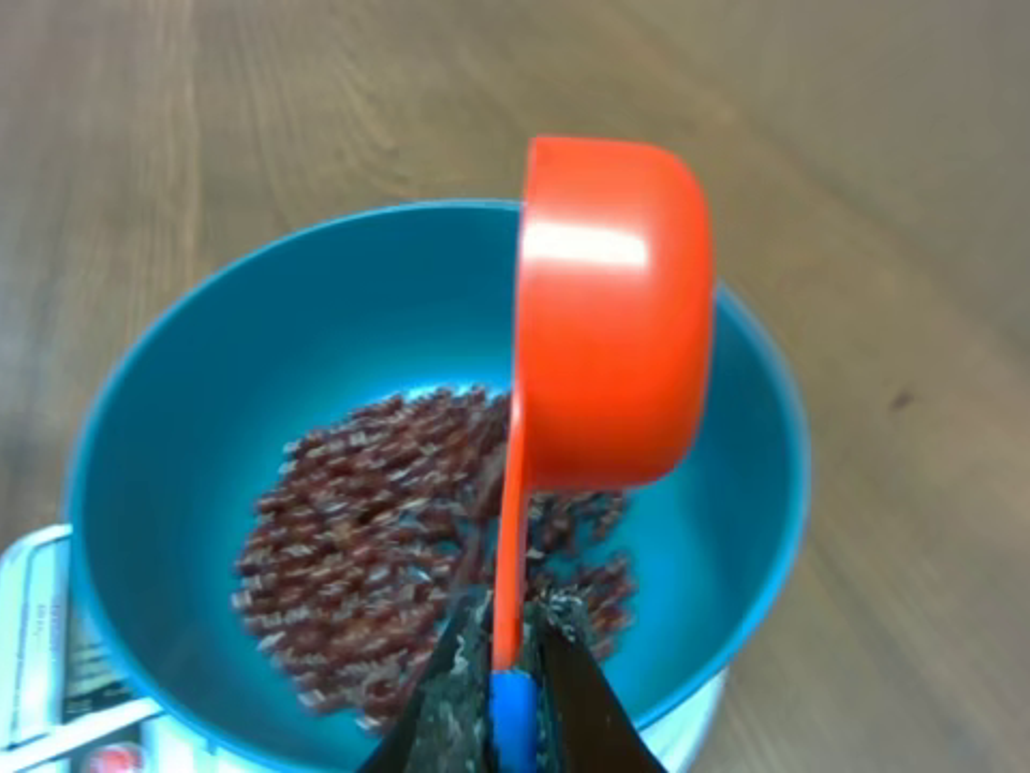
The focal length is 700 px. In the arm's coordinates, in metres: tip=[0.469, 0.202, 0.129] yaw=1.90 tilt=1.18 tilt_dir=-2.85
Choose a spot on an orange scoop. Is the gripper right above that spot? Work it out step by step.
Orange scoop: at (571, 387)
Where the gripper would land: below the picture
Gap right in the picture ≈ 0.004 m
Gap up in the picture ≈ 0.028 m
Picture right, in the arm's axes = (cos(yaw), sin(yaw)) = (cos(1.90), sin(1.90)) = (-0.323, 0.946)
Picture up, in the arm's axes = (-sin(yaw), cos(yaw)) = (-0.946, -0.323)
Move = gap right × picture right + gap up × picture up = 0.004 × (-0.323, 0.946) + 0.028 × (-0.946, -0.323) = (-0.028, -0.005) m
Goal = tip + move = (0.469, 0.202) + (-0.028, -0.005) = (0.441, 0.197) m
Length of the move = √((-0.028)² + (-0.005)²) = 0.028 m
Lined up (within 0.02 m)? 0.028 ≥ 0.02, so no
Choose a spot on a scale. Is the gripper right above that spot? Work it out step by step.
Scale: at (52, 688)
Where the gripper would land: below the picture
Gap right in the picture ≈ -0.130 m
Gap up in the picture ≈ 0.032 m
Picture right, in the arm's axes = (cos(yaw), sin(yaw)) = (cos(1.90), sin(1.90)) = (-0.323, 0.946)
Picture up, in the arm's axes = (-sin(yaw), cos(yaw)) = (-0.946, -0.323)
Move = gap right × picture right + gap up × picture up = -0.130 × (-0.323, 0.946) + 0.032 × (-0.946, -0.323) = (0.012, -0.133) m
Goal = tip + move = (0.469, 0.202) + (0.012, -0.133) = (0.481, 0.069) m
Length of the move = √(0.012² + (-0.133)²) = 0.134 m
Lined up (within 0.02 m)? 0.134 ≥ 0.02, so no
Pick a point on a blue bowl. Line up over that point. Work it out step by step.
Blue bowl: at (357, 314)
Where the gripper would land: below the picture
Gap right in the picture ≈ -0.052 m
Gap up in the picture ≈ 0.135 m
Picture right, in the arm's axes = (cos(yaw), sin(yaw)) = (cos(1.90), sin(1.90)) = (-0.323, 0.946)
Picture up, in the arm's axes = (-sin(yaw), cos(yaw)) = (-0.946, -0.323)
Move = gap right × picture right + gap up × picture up = -0.052 × (-0.323, 0.946) + 0.135 × (-0.946, -0.323) = (-0.111, -0.093) m
Goal = tip + move = (0.469, 0.202) + (-0.111, -0.093) = (0.358, 0.109) m
Length of the move = √((-0.111)² + (-0.093)²) = 0.145 m
Lined up already (within 0.02 m)? 0.145 ≥ 0.02, so no
